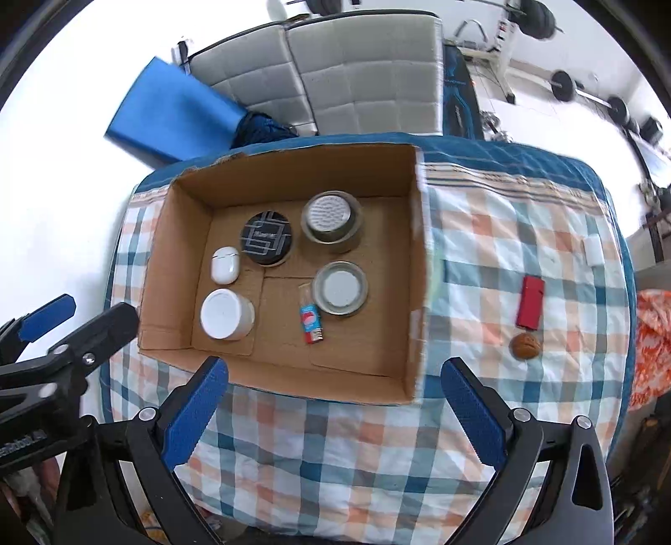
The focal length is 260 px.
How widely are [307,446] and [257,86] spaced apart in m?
0.957

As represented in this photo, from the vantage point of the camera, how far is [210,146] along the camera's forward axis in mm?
665

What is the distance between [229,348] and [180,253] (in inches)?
6.23

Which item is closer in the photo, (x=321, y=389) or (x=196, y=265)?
(x=321, y=389)

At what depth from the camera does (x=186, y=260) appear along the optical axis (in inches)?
13.59

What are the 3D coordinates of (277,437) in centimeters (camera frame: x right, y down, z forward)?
(-7.5, 20.7, 30.3)

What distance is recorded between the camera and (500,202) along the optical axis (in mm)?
293

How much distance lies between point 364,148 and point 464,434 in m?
0.356

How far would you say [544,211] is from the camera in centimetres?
27.0

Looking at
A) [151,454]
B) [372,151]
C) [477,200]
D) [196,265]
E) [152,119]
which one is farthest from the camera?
[152,119]

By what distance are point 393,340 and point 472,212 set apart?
20.1cm

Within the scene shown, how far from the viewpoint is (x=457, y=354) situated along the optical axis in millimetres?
277

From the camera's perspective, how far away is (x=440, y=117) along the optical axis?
607 millimetres

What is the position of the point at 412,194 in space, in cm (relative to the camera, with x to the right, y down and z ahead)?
(9.9, -11.3, 29.8)

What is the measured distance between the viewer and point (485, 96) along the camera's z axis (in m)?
1.101

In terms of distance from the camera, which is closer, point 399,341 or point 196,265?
point 399,341

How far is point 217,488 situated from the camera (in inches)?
11.86

